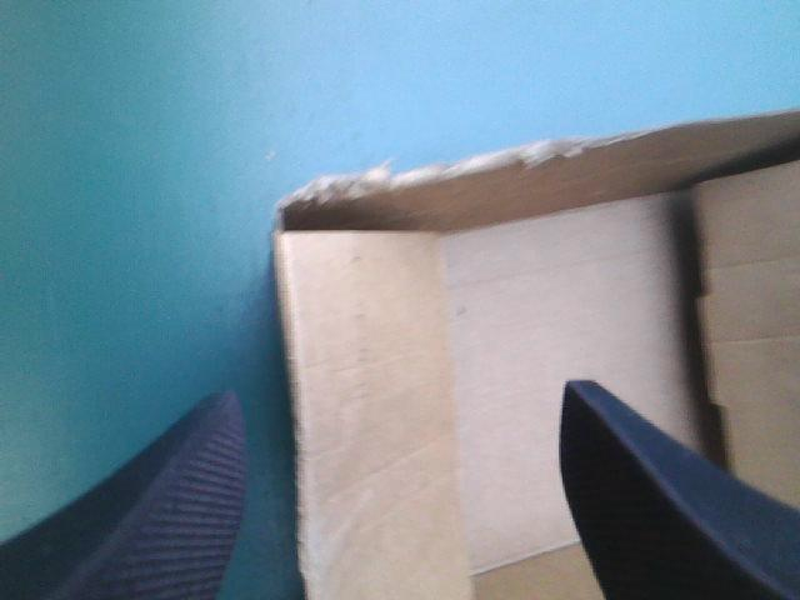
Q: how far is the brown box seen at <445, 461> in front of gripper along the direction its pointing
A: 12.4 cm.
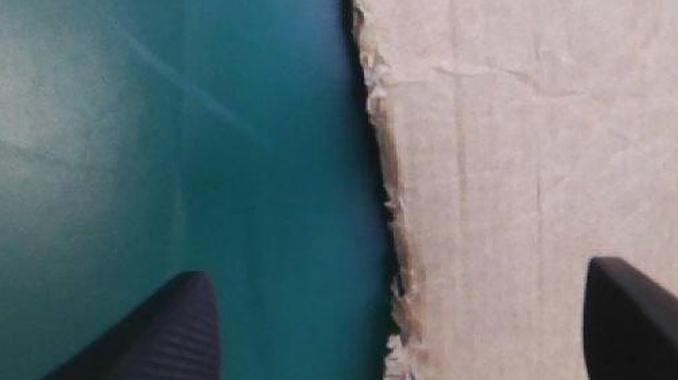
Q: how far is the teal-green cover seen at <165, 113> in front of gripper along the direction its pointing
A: 5.3 cm.
